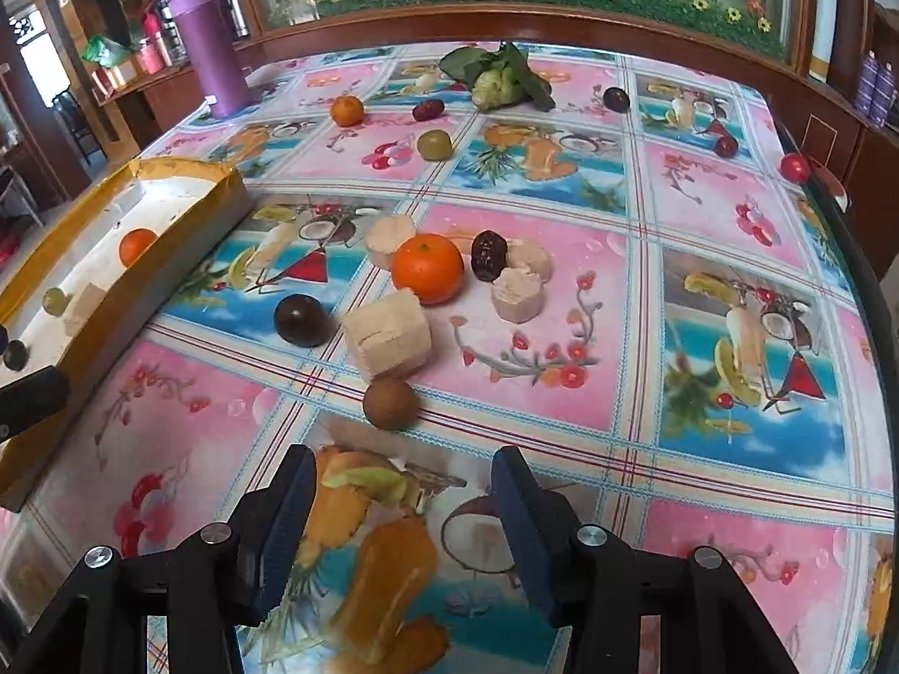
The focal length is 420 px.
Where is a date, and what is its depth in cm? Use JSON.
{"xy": [490, 256], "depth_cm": 19.9}
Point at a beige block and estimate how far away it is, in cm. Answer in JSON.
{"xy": [389, 335], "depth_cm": 15.8}
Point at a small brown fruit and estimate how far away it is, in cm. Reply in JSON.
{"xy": [390, 403], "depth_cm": 15.6}
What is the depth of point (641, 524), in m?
0.13
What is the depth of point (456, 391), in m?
0.17
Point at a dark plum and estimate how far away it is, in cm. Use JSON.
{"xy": [305, 320], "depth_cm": 18.9}
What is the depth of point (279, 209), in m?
0.28
